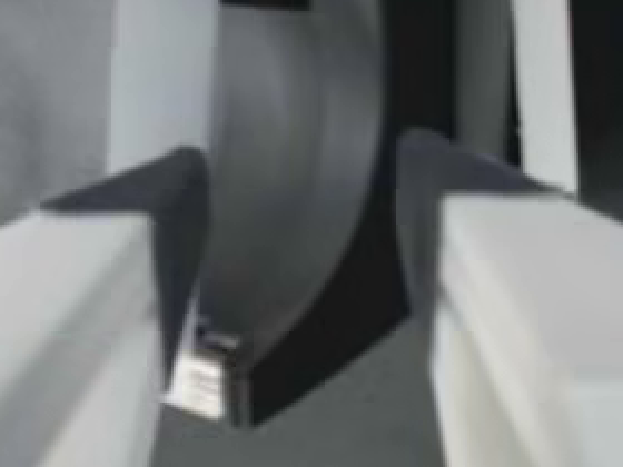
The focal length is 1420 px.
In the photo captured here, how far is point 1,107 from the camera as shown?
31.0 centimetres

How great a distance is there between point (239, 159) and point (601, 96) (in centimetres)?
5.7

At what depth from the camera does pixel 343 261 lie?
0.662ft

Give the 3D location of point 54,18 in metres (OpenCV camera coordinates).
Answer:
(-0.053, -0.044, 0.289)

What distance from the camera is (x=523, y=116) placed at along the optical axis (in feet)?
0.752

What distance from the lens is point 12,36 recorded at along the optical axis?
0.981ft

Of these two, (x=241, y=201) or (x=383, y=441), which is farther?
(x=383, y=441)

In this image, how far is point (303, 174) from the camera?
8.13 inches

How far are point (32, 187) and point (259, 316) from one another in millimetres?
125

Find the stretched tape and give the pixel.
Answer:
(161, 43)

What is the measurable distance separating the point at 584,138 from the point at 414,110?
0.036 m

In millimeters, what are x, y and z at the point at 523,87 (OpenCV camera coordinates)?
(34, -23, 227)

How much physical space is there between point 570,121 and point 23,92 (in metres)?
0.130

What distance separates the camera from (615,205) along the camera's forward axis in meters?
0.225

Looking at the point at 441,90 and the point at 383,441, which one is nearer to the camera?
the point at 441,90

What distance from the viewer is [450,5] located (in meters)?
0.202

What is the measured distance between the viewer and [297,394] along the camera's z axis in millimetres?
206
